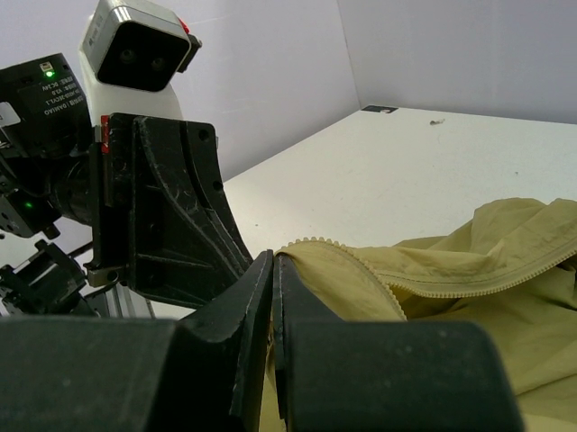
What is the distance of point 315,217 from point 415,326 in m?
0.548

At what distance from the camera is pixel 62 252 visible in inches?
17.40

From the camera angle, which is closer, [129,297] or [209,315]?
[209,315]

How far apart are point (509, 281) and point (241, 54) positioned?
71.7cm

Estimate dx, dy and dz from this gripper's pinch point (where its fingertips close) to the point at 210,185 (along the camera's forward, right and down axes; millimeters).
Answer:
(57, -39, -37)

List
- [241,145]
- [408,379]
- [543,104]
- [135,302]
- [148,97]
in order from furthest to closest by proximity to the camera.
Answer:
[241,145] → [543,104] → [135,302] → [148,97] → [408,379]

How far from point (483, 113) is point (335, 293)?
725 millimetres

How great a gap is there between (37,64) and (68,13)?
530 millimetres

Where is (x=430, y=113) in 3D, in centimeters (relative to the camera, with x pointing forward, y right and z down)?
(78.1, 31.5, -24.0)

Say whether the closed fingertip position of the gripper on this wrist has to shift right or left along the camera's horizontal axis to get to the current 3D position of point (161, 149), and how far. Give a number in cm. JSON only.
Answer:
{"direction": "left", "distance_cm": 6.2}

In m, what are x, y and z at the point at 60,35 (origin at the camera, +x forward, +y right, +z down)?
(0.617, -0.403, -0.329)

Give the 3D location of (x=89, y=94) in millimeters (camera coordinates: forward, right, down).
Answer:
(191, -109, -70)

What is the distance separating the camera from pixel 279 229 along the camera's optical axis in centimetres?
58.4

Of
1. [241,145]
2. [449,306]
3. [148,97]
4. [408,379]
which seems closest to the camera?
[408,379]

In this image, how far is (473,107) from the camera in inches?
28.12

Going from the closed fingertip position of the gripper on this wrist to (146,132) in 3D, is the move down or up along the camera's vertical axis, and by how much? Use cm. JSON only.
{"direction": "up", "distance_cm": 6.3}

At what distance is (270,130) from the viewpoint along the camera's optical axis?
88.2 centimetres

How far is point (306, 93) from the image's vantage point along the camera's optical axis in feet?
2.941

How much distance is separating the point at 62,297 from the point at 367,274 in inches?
17.04

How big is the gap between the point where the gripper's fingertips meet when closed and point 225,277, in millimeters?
40

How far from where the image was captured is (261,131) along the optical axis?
871 millimetres

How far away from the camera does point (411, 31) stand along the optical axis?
737 mm

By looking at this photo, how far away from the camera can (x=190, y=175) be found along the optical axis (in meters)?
0.203

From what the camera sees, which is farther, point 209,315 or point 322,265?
point 322,265

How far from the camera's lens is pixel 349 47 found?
0.904m

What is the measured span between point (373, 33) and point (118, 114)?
793 millimetres
